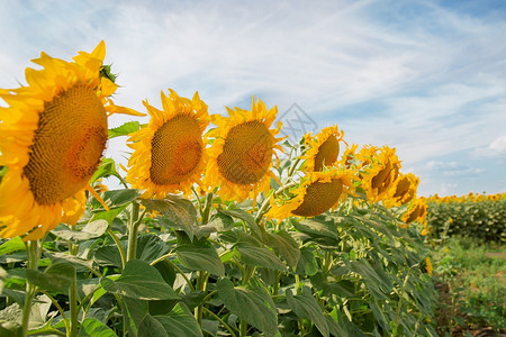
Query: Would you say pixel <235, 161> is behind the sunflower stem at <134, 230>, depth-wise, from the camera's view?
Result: yes
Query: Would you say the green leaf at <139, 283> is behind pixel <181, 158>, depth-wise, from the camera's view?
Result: no
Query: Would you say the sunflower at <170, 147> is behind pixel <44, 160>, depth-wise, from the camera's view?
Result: yes
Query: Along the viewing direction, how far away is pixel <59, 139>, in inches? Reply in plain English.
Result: In this image, the depth of pixel <59, 139> is roughly 45.3 inches.
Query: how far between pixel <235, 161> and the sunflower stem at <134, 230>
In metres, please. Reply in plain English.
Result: As the crow flies, pixel <235, 161> to the sunflower stem at <134, 230> is 0.349 metres.
